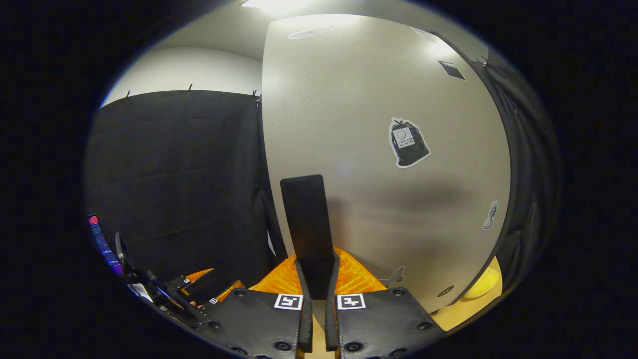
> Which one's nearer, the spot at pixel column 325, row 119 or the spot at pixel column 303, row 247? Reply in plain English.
The spot at pixel column 303, row 247, by the look of it.
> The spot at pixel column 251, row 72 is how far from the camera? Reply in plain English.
Roughly 1493 millimetres.
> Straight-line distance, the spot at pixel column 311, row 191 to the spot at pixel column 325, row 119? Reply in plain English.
They're about 85 millimetres apart.
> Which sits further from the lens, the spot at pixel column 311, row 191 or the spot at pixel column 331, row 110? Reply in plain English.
It's the spot at pixel column 331, row 110.
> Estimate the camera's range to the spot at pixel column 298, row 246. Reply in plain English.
Its depth is about 121 millimetres.
